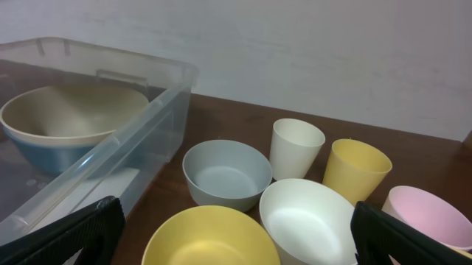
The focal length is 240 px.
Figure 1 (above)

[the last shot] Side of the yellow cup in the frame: right.
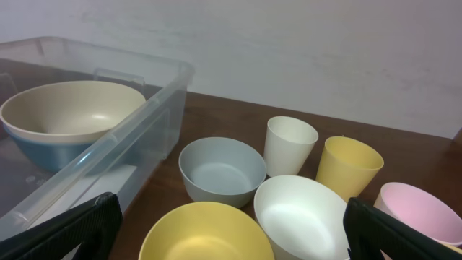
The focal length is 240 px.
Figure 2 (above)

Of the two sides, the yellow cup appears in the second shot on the right.
